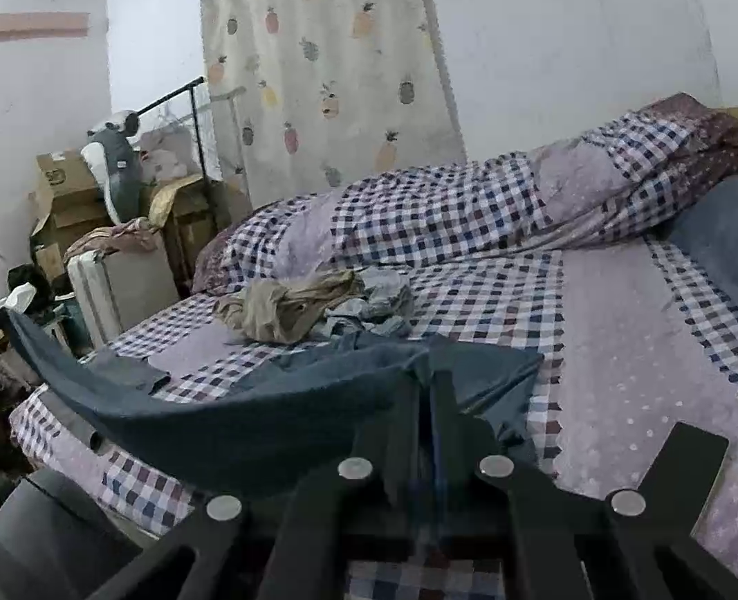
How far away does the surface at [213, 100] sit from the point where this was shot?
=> about 1.90 metres
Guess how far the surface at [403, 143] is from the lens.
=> about 1.64 metres
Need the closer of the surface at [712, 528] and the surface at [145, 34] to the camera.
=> the surface at [712, 528]
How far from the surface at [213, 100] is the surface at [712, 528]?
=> about 2.33 metres
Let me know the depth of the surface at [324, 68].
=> about 1.66 metres
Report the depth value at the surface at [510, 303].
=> about 0.86 metres
